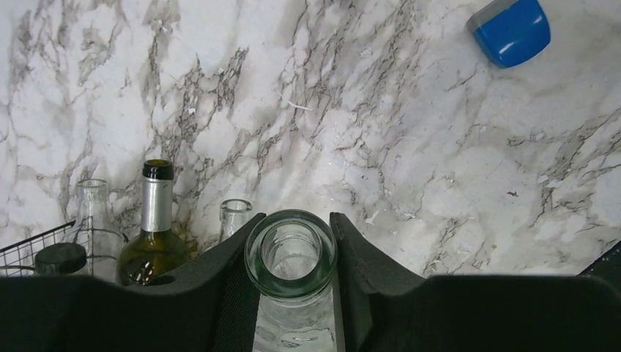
The image puts the surface at (523, 209) at a depth of 28.5 cm.
The segment joining the surface at (241, 134) and the surface at (52, 129) has a length of 26.3 cm.
From the surface at (94, 59) to the surface at (345, 119) it is 29.8 cm.
